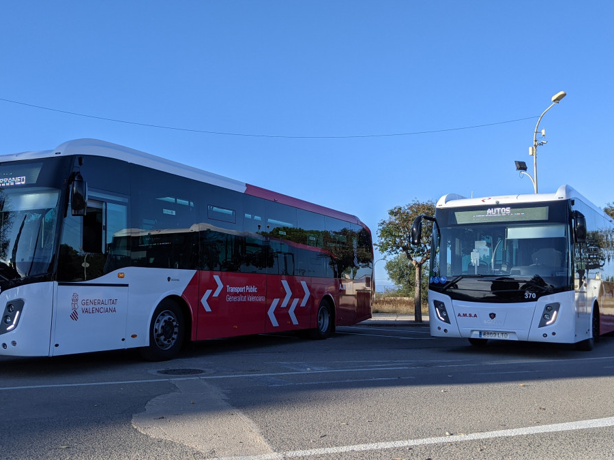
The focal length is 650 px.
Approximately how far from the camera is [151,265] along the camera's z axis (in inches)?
417

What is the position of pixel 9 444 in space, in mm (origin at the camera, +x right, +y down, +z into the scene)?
(-2353, 1703, 5036)

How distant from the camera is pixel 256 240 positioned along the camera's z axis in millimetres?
13960

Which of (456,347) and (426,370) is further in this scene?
(456,347)

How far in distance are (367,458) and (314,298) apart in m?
11.5

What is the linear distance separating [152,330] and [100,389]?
9.44ft

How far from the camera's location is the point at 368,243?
19953 millimetres

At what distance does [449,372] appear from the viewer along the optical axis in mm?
10373

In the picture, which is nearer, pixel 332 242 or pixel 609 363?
pixel 609 363

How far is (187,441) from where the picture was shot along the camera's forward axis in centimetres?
539

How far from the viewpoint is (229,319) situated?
1277 centimetres

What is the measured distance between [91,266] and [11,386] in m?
2.09

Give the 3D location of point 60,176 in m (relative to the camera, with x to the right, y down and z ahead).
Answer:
(-3.51, -0.77, 9.10)

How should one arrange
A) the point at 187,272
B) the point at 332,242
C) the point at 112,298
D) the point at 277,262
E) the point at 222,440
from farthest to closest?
the point at 332,242
the point at 277,262
the point at 187,272
the point at 112,298
the point at 222,440

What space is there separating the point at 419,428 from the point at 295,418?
120 centimetres

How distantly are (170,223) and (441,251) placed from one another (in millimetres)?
5829

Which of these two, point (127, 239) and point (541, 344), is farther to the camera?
point (541, 344)

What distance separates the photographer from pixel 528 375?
401 inches

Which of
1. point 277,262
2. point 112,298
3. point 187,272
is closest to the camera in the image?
point 112,298

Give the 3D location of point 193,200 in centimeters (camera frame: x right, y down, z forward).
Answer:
(-210, -55, 1193)

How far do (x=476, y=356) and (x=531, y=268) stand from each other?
2.07m

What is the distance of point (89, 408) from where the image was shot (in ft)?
21.7

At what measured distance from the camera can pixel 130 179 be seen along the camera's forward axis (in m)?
10.3
